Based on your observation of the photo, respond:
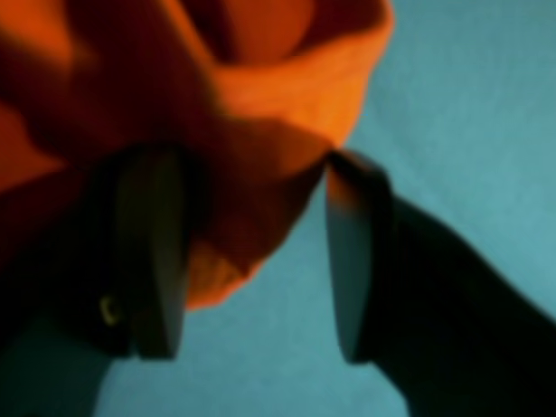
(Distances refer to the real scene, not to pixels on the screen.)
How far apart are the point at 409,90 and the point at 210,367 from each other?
0.116 meters

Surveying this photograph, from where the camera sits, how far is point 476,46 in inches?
7.10

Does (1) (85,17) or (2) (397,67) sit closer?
(1) (85,17)

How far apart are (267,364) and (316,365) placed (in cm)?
2.2

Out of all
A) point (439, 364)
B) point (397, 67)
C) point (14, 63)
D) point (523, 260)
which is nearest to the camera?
point (439, 364)

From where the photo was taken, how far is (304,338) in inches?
7.14

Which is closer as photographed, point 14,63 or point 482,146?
point 14,63

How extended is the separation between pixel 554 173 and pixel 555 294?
64 millimetres

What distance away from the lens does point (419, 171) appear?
0.602ft

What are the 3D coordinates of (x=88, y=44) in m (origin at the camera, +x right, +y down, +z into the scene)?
(-0.038, -0.033, 0.097)

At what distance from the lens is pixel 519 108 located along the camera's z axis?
199mm

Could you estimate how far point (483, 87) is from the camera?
0.614 ft

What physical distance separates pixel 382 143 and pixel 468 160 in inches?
1.72

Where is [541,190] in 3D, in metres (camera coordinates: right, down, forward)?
(0.114, -0.008, 0.220)

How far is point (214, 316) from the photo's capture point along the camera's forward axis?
16.1 centimetres

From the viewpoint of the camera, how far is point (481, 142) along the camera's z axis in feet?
0.638

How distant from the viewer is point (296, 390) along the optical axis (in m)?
0.187
